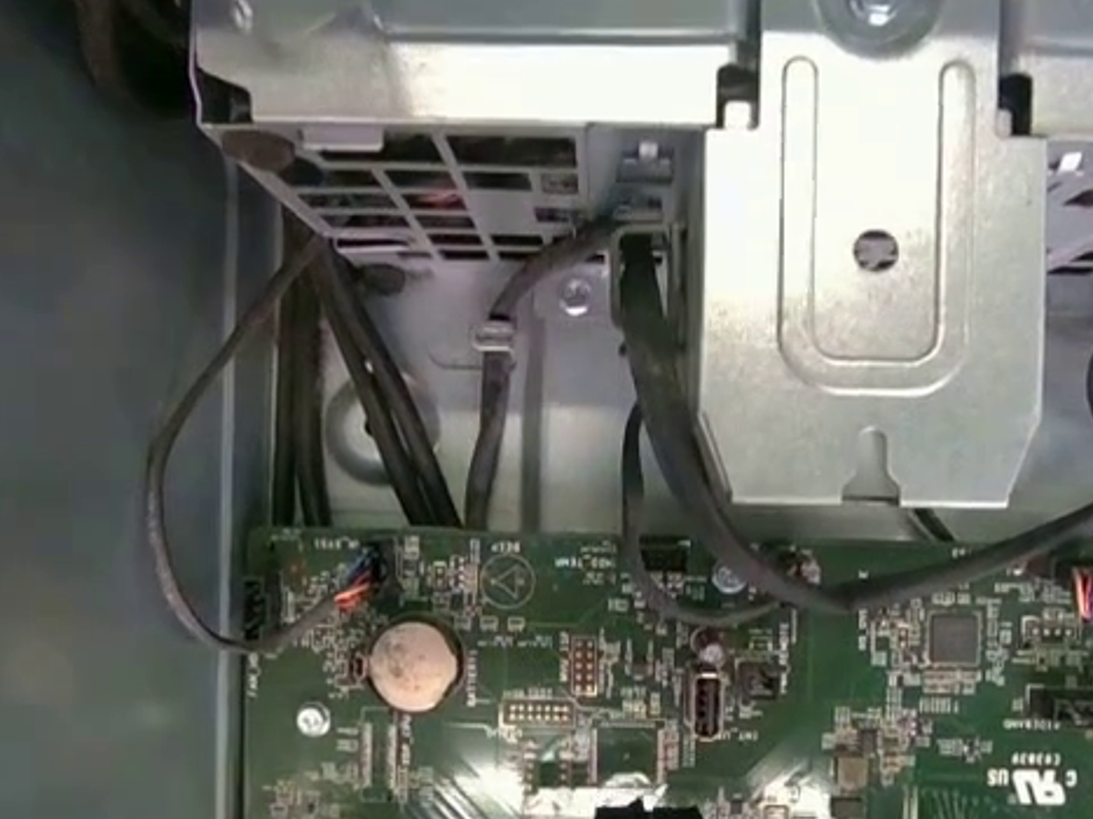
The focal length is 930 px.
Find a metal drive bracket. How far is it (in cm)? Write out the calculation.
Position in the image: (869, 235)
Edges: (705, 211), (1042, 211)
Apparent span = 1042 - 705 = 337 px
Real span ≈ 4.8 cm
Depth = focal length · real span / apparent span = 930 · 4.8 / 337 = 13.2 cm
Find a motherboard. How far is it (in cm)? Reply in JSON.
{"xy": [958, 749], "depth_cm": 21.4}
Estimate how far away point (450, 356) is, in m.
0.231
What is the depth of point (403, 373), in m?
0.230
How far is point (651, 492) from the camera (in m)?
0.226
